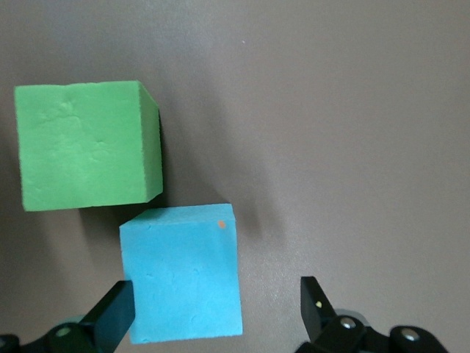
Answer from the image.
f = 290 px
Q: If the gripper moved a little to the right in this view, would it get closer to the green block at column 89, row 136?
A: no
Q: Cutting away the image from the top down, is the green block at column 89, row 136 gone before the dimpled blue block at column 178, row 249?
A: yes
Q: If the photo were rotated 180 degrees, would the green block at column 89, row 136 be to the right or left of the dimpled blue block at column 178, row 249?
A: right
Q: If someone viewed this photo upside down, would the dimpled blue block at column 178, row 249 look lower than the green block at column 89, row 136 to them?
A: no
